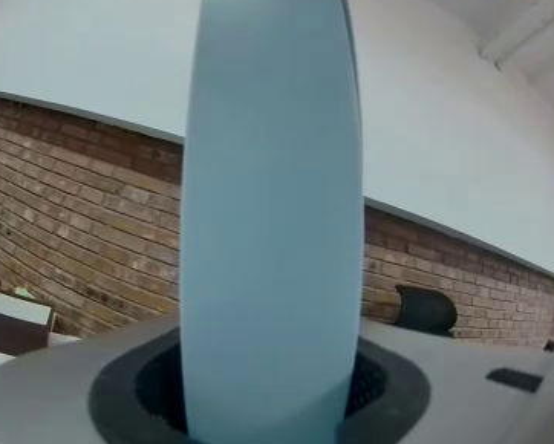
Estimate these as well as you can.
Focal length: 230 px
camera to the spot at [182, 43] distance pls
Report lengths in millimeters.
About 691 mm
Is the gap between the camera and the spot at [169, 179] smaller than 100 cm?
Yep
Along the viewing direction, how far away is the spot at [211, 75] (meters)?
About 0.07 m
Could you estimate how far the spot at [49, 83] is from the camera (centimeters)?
About 57 cm
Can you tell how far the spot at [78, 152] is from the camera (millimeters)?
About 714 mm
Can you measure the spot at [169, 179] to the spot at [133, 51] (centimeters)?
About 55 cm
